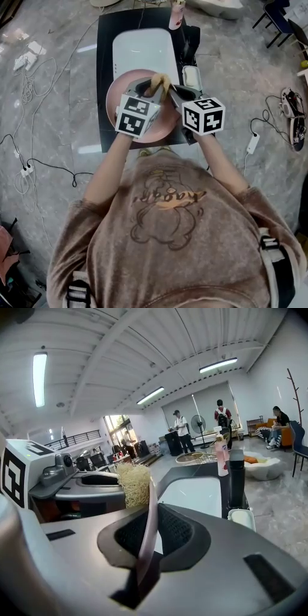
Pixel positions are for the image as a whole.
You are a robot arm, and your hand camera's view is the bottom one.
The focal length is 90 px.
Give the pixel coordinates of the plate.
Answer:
[151,527]

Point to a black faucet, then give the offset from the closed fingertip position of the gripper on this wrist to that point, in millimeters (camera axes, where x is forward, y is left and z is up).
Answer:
(236, 478), offset (94, -238, 0)

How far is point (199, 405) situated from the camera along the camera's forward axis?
140.06 inches

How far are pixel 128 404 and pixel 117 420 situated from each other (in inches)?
94.26

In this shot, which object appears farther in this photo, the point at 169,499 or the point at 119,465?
the point at 169,499

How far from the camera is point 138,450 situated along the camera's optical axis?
509.9 centimetres

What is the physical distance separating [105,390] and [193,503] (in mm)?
3292

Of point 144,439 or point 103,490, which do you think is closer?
point 103,490

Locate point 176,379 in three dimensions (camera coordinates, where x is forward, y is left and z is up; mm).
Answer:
(2680, -855, 3130)

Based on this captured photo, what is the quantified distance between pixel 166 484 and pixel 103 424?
671.8 centimetres

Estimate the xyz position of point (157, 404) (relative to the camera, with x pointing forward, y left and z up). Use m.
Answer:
(4.409, -0.192, 3.139)

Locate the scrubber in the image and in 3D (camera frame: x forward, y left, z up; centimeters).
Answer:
(134, 483), at (10.7, 2.3, -2.6)

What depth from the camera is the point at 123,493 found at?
0.319ft

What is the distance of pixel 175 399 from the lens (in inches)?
154.60

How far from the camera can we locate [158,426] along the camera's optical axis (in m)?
4.90

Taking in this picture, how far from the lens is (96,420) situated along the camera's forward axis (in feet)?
18.29

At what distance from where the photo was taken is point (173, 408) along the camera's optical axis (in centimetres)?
428.1

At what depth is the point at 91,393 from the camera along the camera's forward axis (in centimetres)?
192.6

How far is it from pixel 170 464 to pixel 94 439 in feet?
19.35

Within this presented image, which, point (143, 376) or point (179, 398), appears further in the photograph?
point (179, 398)
